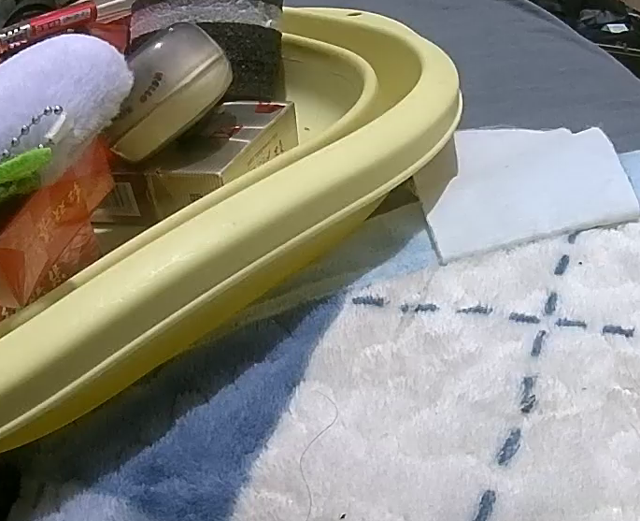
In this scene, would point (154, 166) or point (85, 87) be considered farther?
point (154, 166)

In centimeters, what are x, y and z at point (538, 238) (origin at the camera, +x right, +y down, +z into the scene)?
(6.1, -0.7, 15.6)

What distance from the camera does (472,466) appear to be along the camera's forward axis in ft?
0.356

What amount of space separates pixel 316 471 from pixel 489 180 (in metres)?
0.107

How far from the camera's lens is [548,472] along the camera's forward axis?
103 mm

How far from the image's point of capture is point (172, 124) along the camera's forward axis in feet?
0.575

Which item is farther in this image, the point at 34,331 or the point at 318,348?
the point at 318,348

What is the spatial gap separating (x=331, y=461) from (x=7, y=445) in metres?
0.078

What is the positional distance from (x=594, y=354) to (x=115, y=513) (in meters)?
0.117

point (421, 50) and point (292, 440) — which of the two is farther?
point (421, 50)

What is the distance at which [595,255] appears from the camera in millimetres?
149

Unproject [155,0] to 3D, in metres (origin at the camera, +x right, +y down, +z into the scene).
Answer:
(-0.073, -0.109, 0.217)

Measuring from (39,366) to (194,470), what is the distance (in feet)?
0.138

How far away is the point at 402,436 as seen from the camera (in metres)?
0.118

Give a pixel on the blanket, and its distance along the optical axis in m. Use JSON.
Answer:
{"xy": [512, 373], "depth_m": 0.124}

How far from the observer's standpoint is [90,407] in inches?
5.09

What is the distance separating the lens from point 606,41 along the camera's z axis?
1339 mm

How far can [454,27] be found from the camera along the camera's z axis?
12.67 inches
